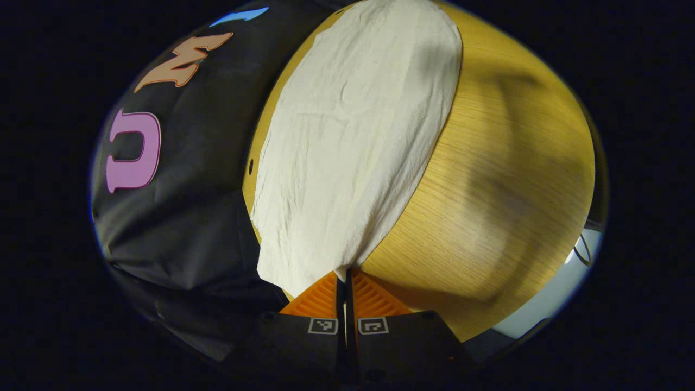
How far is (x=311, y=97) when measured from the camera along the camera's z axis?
7.74 inches

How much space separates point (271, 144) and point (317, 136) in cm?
17.8

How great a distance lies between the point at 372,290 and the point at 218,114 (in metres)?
0.642

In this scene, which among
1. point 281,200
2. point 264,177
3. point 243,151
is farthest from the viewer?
point 243,151

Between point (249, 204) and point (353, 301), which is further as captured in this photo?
point (249, 204)

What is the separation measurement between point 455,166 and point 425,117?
37 millimetres

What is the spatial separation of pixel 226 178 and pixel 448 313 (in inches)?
27.08

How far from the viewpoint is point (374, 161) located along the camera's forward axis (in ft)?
0.379

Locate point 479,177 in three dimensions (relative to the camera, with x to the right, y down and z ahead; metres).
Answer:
(0.068, -0.012, 0.070)

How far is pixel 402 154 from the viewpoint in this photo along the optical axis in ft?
0.319

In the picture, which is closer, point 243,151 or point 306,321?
point 306,321

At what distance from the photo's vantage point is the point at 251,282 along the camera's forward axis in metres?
0.578

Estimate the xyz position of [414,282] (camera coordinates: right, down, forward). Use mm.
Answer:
(44, 62, 95)

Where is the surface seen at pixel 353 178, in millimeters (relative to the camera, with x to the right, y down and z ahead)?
(5, -18, 133)

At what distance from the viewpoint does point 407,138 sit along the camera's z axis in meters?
0.093

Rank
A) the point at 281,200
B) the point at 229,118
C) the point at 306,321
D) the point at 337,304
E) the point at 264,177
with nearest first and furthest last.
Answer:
1. the point at 306,321
2. the point at 337,304
3. the point at 281,200
4. the point at 264,177
5. the point at 229,118

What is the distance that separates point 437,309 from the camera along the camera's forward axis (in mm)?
78

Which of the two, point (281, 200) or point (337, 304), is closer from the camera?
point (337, 304)

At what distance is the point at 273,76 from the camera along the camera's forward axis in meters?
0.453

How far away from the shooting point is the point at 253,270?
61.3 centimetres

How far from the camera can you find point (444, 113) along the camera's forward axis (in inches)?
3.14

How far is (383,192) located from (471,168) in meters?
0.056

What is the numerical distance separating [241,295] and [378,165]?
0.722 metres
